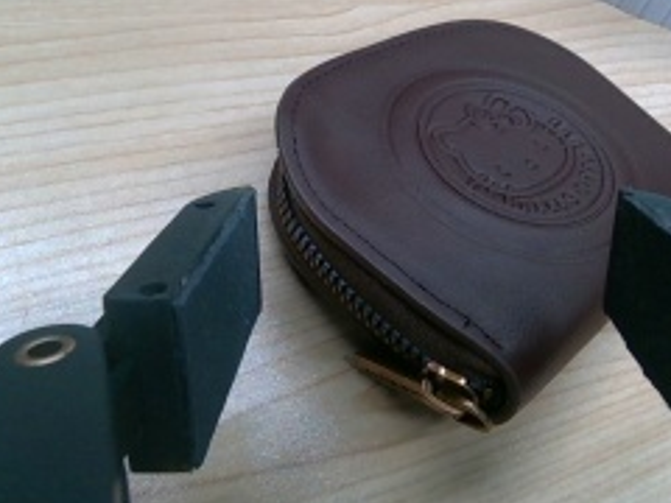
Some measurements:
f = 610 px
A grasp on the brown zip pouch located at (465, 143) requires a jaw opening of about 8 cm.
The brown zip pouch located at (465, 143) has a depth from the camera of 14 cm.
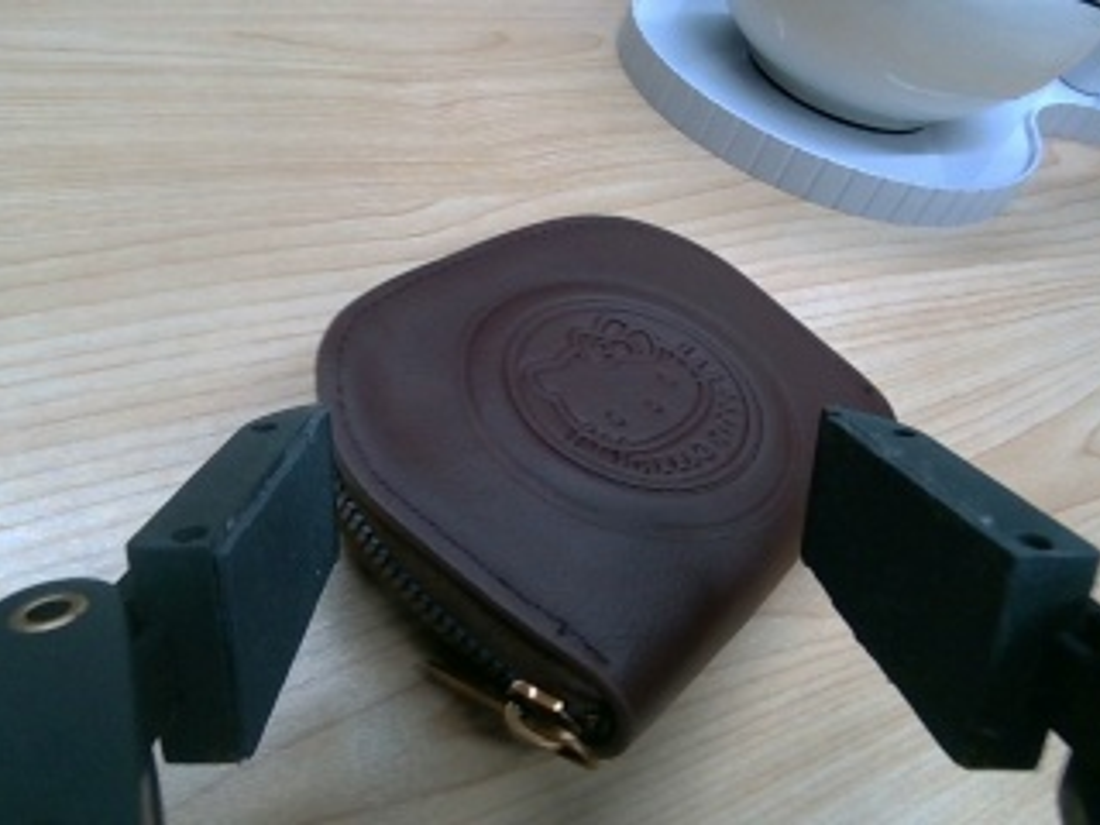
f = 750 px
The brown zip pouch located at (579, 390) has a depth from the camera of 14 cm.
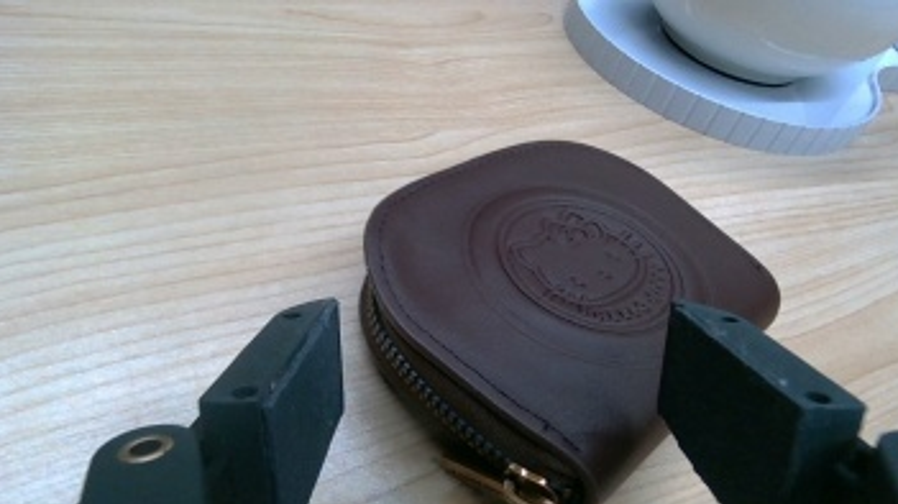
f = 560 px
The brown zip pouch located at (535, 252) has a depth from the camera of 14 cm.
